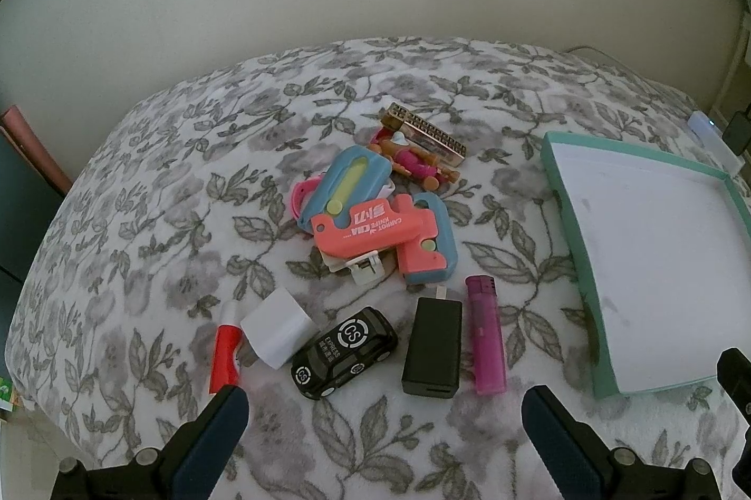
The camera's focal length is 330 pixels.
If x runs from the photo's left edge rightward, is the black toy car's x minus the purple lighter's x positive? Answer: No
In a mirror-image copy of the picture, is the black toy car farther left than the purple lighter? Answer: No
